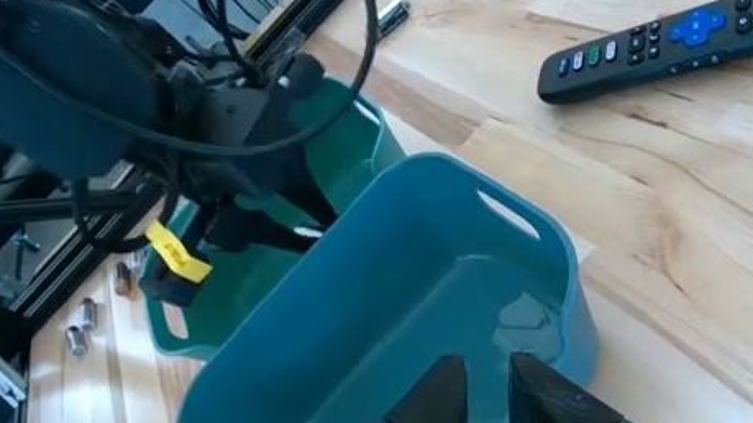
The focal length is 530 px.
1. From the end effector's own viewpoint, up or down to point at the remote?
Up.
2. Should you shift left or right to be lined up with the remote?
Right.
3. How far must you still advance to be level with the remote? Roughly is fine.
~9 inches.
